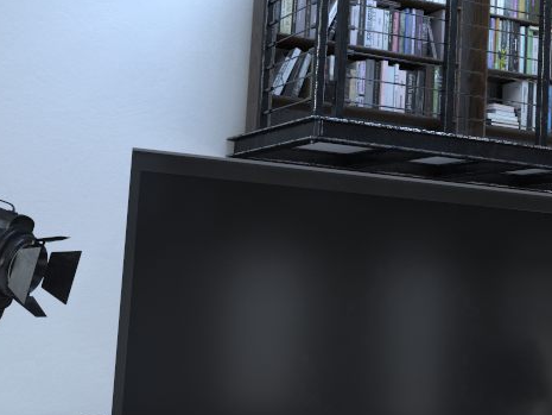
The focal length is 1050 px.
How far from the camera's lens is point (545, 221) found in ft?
19.6

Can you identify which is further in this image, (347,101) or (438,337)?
(438,337)

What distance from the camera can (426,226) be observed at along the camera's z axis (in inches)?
222

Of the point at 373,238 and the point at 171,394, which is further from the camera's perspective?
the point at 373,238

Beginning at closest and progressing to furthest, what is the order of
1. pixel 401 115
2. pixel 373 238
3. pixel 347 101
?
pixel 347 101 → pixel 401 115 → pixel 373 238

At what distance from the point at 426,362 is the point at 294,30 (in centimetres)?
192

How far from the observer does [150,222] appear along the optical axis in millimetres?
5026

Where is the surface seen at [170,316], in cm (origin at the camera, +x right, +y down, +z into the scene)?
(-50, 52, 505)

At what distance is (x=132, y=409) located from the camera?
496 centimetres

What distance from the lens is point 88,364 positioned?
477 centimetres

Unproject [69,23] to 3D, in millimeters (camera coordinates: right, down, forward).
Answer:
(-943, -841, 4785)

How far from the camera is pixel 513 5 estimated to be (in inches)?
215

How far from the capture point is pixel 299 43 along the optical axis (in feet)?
16.5

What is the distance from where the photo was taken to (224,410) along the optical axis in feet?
16.9

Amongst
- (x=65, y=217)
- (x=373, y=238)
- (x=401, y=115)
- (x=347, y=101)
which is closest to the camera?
(x=347, y=101)

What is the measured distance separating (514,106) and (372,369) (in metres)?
1.57

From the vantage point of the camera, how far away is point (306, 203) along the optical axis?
5365 millimetres

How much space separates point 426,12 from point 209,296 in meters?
1.84

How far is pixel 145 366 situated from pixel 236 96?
136 centimetres

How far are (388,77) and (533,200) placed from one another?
1332 mm

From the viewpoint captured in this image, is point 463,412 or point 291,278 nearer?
point 291,278

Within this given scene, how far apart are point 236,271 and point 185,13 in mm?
1278

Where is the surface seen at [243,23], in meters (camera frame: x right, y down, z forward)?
(-0.16, -0.90, 5.14)
